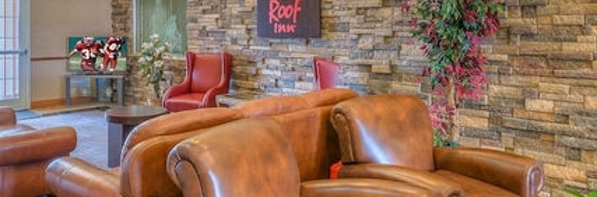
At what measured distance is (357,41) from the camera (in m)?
5.34

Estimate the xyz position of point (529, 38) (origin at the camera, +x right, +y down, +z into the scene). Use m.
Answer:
(1.64, -0.43, 4.18)

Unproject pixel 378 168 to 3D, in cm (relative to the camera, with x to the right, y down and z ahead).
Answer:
(37, 33, 270)

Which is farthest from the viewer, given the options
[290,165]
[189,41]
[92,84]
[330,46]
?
[92,84]

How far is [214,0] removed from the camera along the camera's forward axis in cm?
693

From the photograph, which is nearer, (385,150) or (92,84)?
(385,150)

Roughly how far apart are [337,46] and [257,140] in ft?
11.2

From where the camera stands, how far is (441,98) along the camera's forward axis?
471cm

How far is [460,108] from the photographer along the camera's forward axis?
4.62 metres

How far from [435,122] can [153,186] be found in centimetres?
272

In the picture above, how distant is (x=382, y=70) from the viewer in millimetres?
5139

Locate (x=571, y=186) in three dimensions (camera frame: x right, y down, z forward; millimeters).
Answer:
(1877, 610, 4081)

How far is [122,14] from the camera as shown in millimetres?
8599

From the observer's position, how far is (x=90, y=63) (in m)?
8.04

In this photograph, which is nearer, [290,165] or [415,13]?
[290,165]

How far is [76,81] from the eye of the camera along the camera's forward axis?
8.56 m

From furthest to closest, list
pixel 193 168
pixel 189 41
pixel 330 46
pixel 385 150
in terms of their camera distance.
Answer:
1. pixel 189 41
2. pixel 330 46
3. pixel 385 150
4. pixel 193 168

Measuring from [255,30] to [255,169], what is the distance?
4433mm

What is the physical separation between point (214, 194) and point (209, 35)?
5338 millimetres

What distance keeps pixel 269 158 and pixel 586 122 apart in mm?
2708

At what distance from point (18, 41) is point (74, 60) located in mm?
824

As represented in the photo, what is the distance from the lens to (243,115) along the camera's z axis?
272cm
